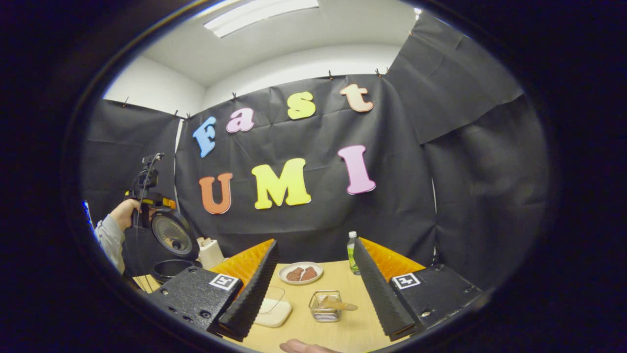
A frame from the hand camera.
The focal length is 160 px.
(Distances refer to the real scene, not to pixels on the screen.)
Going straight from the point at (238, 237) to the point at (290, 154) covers 68.8 cm.
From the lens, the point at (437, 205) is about 70.5 cm away.
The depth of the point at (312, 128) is 94.5 cm.
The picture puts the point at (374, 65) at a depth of 102.7 cm.
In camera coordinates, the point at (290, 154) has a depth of 94.7 cm.
